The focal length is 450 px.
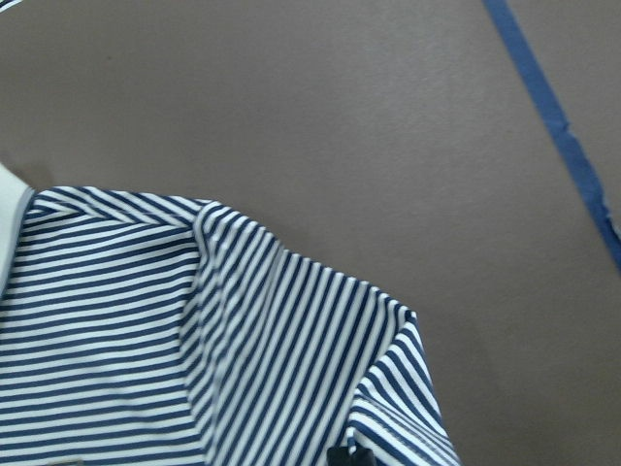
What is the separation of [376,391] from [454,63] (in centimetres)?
16.4

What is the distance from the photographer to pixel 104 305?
0.243 metres

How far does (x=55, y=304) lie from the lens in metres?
0.249

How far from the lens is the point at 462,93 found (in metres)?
0.223

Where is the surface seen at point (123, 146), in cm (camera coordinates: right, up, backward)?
(-11.2, 5.1, -26.8)

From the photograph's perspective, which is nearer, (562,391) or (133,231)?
(562,391)

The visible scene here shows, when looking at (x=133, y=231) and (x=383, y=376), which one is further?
(x=133, y=231)

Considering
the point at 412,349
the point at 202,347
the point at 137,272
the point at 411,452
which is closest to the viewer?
the point at 411,452

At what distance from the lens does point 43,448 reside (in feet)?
0.770

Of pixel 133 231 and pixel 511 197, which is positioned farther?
pixel 133 231

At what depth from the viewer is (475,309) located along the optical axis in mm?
201

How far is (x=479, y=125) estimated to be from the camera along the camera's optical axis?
21.8 centimetres

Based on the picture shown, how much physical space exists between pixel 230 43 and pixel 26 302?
190mm

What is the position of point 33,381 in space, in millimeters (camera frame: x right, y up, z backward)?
(-152, -82, -244)

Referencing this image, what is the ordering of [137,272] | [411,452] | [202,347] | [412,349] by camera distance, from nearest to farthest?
[411,452], [412,349], [202,347], [137,272]

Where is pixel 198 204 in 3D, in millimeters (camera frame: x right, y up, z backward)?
(-59, 14, -234)

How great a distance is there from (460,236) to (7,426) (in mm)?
259

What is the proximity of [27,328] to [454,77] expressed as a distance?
26.8cm

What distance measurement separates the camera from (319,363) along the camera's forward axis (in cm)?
20.4

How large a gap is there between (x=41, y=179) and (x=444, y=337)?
25.3 centimetres

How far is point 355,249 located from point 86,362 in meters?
0.153

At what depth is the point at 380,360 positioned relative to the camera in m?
0.173

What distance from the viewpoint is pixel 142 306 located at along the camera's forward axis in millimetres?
237
